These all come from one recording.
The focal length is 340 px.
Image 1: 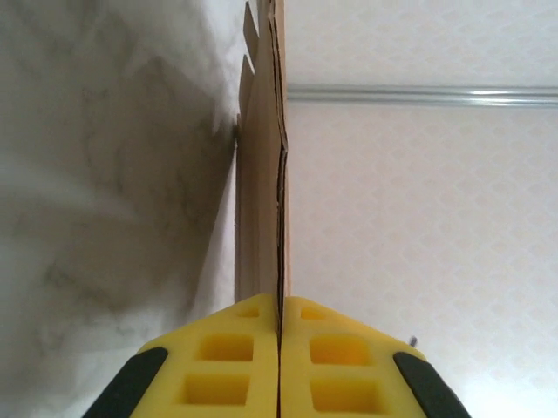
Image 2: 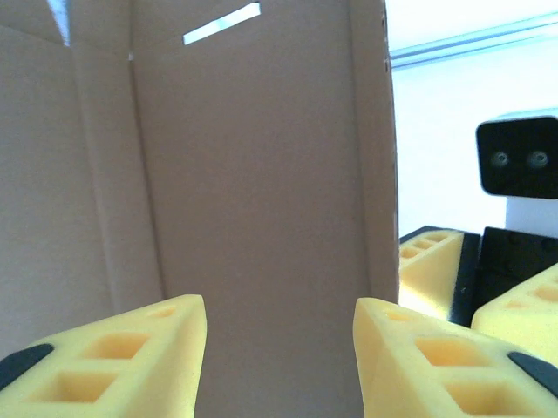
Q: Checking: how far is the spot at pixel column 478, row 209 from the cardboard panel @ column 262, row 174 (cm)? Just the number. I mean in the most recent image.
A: 62.3
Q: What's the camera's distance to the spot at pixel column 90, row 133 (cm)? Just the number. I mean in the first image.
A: 23.9
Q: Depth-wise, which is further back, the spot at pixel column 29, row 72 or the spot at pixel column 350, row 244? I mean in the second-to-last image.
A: spot at pixel column 350, row 244
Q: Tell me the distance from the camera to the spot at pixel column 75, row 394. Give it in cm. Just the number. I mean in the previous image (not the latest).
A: 24.4
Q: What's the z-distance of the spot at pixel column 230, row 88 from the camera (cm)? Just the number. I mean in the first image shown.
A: 50.8
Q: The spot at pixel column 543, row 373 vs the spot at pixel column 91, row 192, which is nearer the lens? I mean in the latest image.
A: spot at pixel column 543, row 373
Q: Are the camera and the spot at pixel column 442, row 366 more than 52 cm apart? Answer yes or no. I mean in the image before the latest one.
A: Yes
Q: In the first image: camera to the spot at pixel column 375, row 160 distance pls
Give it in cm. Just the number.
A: 81.6
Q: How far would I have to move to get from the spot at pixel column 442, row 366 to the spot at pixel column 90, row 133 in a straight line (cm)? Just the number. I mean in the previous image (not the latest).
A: 77.8
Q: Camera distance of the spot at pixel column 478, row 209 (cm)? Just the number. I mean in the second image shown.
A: 66.3
